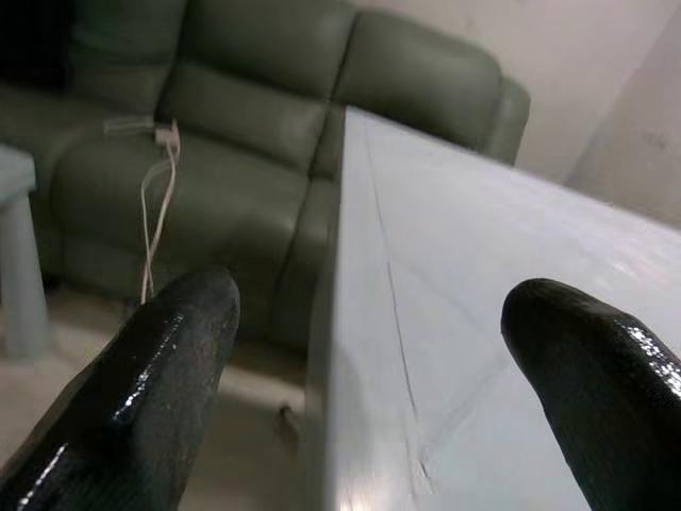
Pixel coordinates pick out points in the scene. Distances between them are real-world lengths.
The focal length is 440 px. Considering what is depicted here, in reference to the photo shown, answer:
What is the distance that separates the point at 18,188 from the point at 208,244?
34.2cm

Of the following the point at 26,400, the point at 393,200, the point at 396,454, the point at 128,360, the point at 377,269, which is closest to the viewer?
the point at 128,360

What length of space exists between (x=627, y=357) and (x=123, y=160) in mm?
1016

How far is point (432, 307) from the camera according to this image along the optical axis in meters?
0.275

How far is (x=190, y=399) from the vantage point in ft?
0.242

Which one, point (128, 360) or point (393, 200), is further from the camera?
point (393, 200)

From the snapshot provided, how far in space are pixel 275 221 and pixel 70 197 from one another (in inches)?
16.61

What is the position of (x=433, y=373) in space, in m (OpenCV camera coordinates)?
(0.045, 0.060, 0.220)

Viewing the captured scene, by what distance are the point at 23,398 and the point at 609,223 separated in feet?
3.769

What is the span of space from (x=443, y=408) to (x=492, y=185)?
52.5cm

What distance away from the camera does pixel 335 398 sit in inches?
7.16

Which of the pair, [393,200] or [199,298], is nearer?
[199,298]

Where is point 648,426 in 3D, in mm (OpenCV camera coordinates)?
(43, 24, 61)

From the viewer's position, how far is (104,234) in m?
0.924

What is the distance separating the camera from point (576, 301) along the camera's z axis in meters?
0.083

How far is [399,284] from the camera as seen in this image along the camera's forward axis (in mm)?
281

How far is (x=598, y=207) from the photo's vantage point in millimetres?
784

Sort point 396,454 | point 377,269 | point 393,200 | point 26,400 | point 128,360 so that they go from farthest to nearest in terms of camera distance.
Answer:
point 26,400 > point 393,200 > point 377,269 > point 396,454 > point 128,360

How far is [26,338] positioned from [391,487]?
992 mm

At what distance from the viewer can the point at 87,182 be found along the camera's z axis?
88.1cm

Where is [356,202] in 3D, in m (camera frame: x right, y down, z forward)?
(0.010, -0.047, 0.386)

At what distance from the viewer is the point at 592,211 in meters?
0.764

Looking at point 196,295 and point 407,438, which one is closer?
point 196,295
